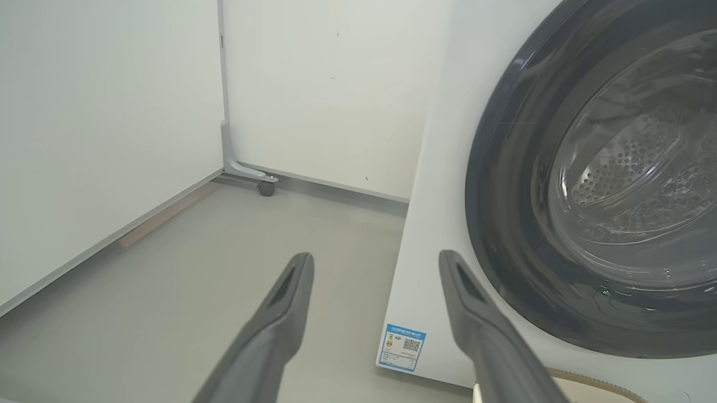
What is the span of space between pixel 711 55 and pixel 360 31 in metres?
0.69

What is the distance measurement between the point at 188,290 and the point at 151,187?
0.28m

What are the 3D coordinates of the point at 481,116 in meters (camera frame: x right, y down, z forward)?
(0.123, -0.085, 0.318)

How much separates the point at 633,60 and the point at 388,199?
0.80 metres

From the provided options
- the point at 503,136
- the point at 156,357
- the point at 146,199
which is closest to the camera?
the point at 503,136

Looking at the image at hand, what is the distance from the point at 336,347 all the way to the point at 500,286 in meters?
0.34

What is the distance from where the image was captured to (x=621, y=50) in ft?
0.82

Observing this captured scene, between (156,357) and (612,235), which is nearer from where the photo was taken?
(612,235)

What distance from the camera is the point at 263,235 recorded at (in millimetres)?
844

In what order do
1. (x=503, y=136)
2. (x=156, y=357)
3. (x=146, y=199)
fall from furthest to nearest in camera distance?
(x=146, y=199)
(x=156, y=357)
(x=503, y=136)

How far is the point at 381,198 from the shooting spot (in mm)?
1034

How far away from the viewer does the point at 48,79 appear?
516 millimetres

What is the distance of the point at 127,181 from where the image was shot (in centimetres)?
70.8

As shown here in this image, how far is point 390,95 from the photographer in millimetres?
857

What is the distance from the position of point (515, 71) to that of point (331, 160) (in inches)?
28.35

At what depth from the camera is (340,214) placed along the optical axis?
0.97 meters

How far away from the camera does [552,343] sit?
42.3cm

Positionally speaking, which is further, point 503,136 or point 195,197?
point 195,197

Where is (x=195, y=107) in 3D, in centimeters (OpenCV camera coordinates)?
(-42.5, -24.5, 84.8)

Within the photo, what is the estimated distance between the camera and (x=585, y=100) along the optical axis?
0.887 feet

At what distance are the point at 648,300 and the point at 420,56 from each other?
0.68 meters

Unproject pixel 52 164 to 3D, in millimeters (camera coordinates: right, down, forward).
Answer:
(-529, -64, 555)

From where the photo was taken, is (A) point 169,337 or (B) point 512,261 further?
(A) point 169,337
